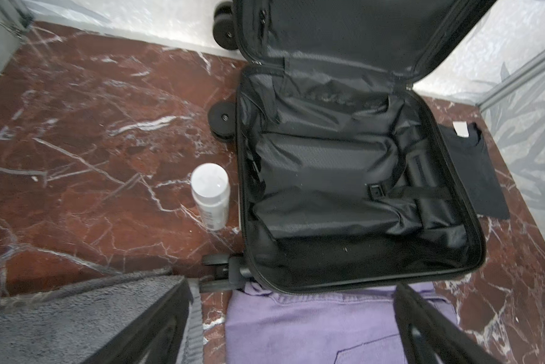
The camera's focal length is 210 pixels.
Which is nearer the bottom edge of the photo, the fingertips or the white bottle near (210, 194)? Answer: The fingertips are nearer the bottom of the photo than the white bottle near (210, 194).
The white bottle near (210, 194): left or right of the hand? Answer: Pretty sure it's left.
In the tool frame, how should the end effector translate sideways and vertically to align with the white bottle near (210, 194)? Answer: Shift 77 millimetres left and 20 millimetres down.
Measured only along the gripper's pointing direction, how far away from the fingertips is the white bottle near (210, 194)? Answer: Close to 117 millimetres.
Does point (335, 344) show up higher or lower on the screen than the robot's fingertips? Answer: Point (335, 344) is lower in the camera image.
